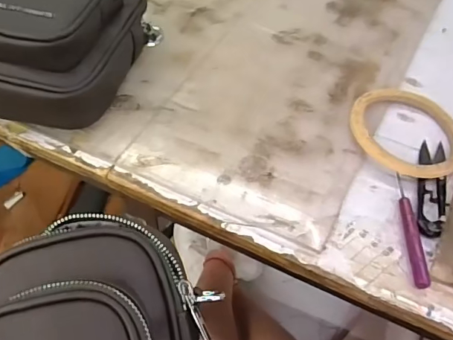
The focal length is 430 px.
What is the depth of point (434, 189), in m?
0.329
